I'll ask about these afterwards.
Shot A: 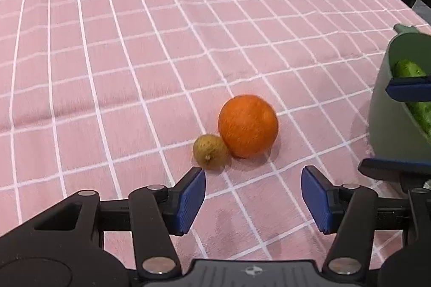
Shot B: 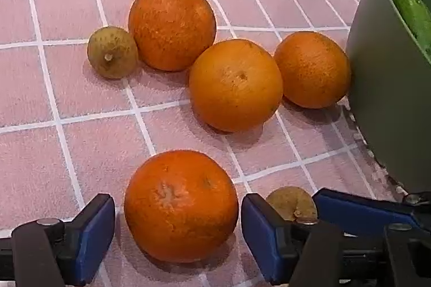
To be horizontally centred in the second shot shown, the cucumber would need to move left.
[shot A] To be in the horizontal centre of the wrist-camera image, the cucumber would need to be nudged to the left.
